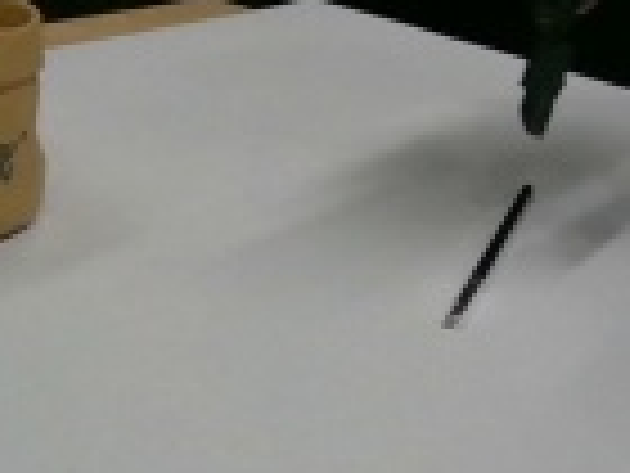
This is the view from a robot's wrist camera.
how far away is the spot at pixel column 119, row 452 from the pen located at column 488, row 254
[meters]
0.194
For this image, determine the depth of the spot at pixel column 569, row 182. [meters]
0.495
whats closer to the camera the spot at pixel column 497, row 146 or the spot at pixel column 627, row 281
spot at pixel column 627, row 281
How far into the scene is the spot at pixel column 146, row 56, counting from the camera? [meters]
0.587
What distance separates the spot at pixel column 569, row 182 from the spot at pixel column 627, row 281? [meters]
0.105
